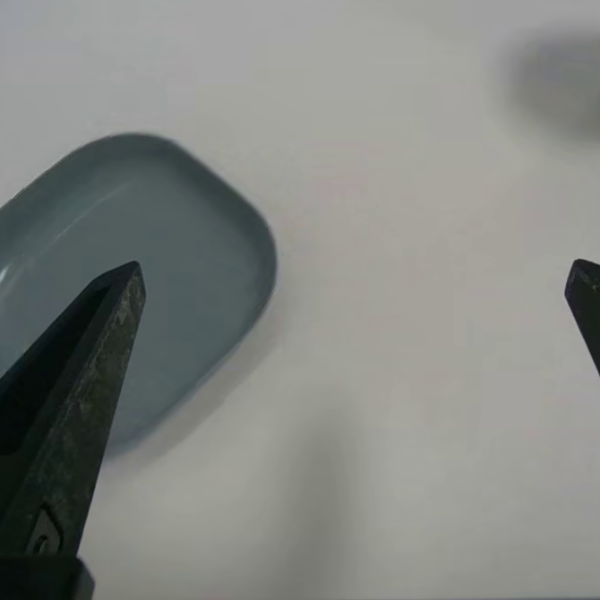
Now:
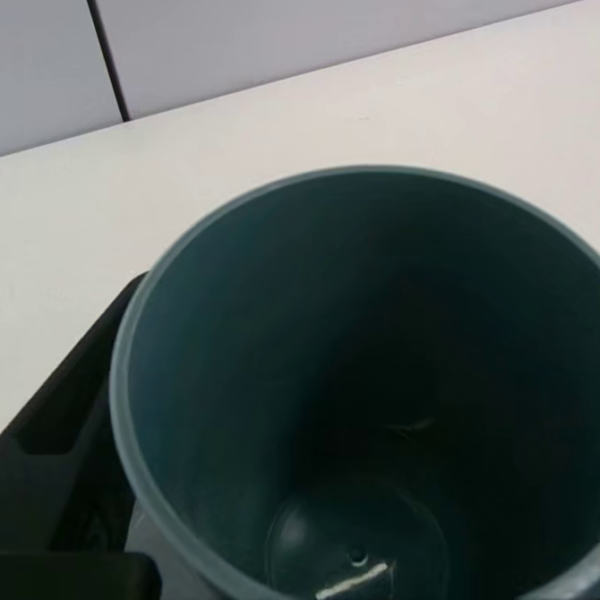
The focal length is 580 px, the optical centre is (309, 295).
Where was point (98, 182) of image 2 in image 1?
out of view
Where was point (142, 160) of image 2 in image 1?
out of view
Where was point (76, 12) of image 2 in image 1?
out of view
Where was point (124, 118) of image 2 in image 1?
out of view
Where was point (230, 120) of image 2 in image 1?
[22, 9]
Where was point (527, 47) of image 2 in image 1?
out of view
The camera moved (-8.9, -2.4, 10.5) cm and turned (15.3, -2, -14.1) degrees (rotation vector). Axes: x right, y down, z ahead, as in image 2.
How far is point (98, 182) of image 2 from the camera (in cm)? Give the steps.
Match in image 1: out of view, so can't triangulate
Estimated depth ≈ 27.2 cm
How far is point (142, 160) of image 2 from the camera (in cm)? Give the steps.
Match in image 1: out of view, so can't triangulate
Estimated depth ≈ 28.1 cm
